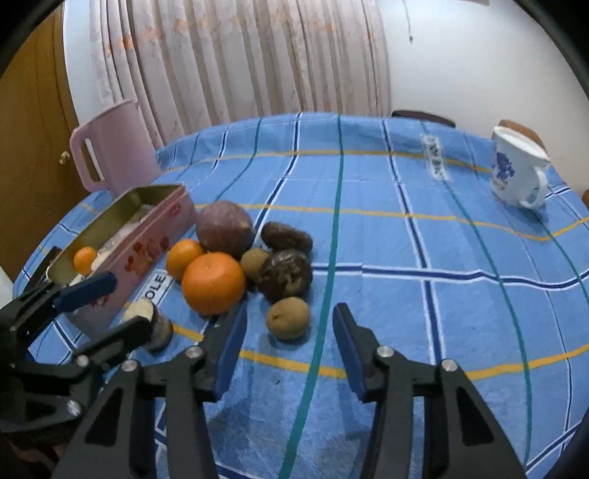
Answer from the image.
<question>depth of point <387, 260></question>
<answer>I'd say 6.6 in.</answer>
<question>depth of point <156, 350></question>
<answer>I'd say 5.3 in.</answer>
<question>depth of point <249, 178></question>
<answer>I'd say 12.6 in.</answer>
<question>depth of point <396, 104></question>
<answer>I'd say 73.7 in.</answer>
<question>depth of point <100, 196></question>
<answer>I'd say 16.3 in.</answer>
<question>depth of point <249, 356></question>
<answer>I'd say 5.1 in.</answer>
